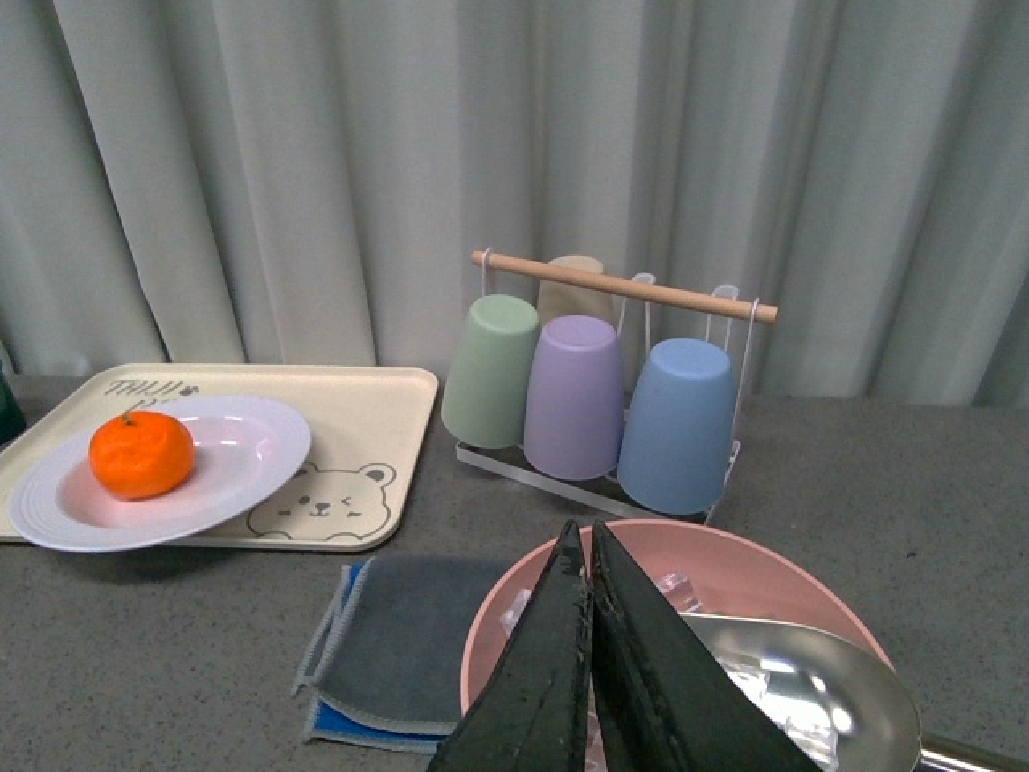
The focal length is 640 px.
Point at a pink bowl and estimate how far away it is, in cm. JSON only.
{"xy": [772, 586], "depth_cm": 34.9}
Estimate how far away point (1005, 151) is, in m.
0.56
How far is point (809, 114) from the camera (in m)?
0.58
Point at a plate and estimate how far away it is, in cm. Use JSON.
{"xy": [243, 460], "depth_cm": 57.0}
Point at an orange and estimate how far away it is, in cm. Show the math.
Location: (140, 454)
Edge pixels: (122, 416), (161, 495)
Size in the image = √((161 − 122)² + (495 − 416)²) = 88 px
Physical size ≈ 7.3 cm
Depth = focal length × physical size / size in the image = 640 × 7.3 / 88 = 53.1 cm
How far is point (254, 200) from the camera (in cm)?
59.5
